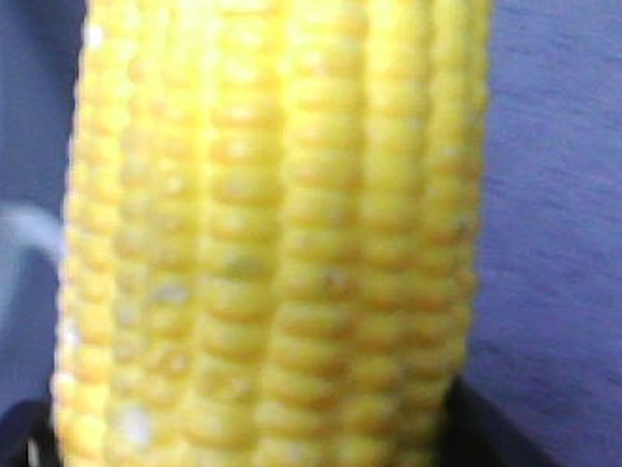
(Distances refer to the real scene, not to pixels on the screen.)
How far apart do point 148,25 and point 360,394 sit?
0.043 metres

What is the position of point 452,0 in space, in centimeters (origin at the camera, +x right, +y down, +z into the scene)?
(1.4, -2.4, 9.6)

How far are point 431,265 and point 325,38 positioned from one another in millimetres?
26

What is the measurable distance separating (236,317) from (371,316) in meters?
0.014

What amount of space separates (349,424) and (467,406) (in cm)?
1.5

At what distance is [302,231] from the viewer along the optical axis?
0.297ft

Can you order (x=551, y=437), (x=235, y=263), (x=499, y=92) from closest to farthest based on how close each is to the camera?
(x=235, y=263) < (x=551, y=437) < (x=499, y=92)

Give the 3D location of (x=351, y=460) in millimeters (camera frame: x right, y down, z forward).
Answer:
(4, 23, 93)

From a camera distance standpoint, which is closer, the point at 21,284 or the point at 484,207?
the point at 21,284

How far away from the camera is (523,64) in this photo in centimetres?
36.8

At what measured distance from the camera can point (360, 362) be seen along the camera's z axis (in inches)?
3.69

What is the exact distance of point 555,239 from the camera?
352 mm

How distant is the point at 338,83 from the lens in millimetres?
91

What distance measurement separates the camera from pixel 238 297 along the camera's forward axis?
0.293 ft

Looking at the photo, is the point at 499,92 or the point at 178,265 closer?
the point at 178,265

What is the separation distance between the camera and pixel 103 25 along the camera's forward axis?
96 mm

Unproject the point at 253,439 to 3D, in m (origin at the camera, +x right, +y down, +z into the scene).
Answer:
(-0.006, 0.020, 0.090)

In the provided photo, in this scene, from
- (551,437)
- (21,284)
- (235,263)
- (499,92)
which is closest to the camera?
(235,263)

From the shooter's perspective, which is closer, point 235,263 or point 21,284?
point 235,263

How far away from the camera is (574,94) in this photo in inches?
14.44

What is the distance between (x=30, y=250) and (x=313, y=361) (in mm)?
140

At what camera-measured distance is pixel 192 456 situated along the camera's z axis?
0.090 metres
